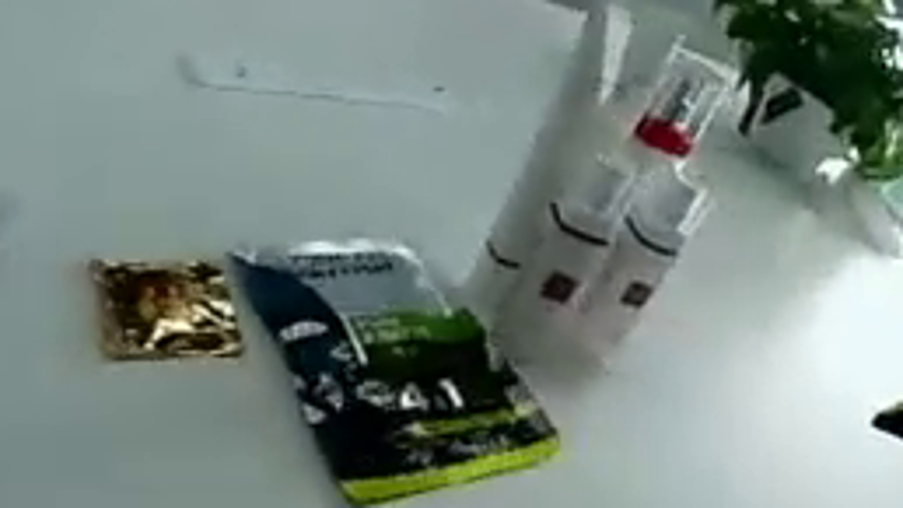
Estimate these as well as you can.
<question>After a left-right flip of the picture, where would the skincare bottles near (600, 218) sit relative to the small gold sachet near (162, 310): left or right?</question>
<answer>left</answer>
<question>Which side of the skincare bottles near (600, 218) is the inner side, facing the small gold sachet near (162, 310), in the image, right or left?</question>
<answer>left</answer>
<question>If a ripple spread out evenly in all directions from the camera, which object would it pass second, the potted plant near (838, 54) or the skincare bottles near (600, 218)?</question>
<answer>the potted plant</answer>
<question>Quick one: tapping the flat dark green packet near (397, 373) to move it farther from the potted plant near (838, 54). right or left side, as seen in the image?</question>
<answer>right</answer>
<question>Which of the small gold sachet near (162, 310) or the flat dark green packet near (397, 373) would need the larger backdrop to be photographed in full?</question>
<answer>the flat dark green packet</answer>
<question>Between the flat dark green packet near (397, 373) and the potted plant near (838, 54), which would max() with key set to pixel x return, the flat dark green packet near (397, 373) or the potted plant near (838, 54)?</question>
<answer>the potted plant</answer>
